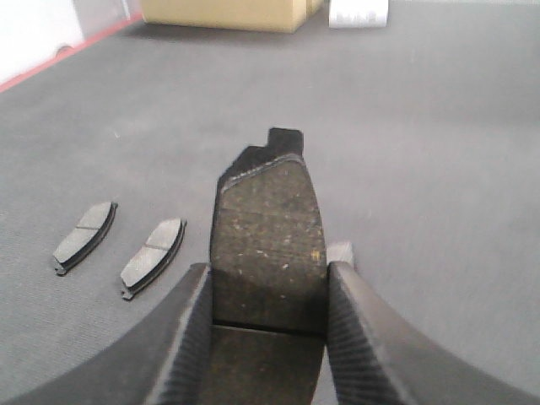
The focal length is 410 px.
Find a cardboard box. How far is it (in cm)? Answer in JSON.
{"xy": [280, 16], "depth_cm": 102.7}
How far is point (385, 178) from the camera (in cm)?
53.9
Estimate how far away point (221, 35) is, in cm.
105.2
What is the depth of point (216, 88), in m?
0.801
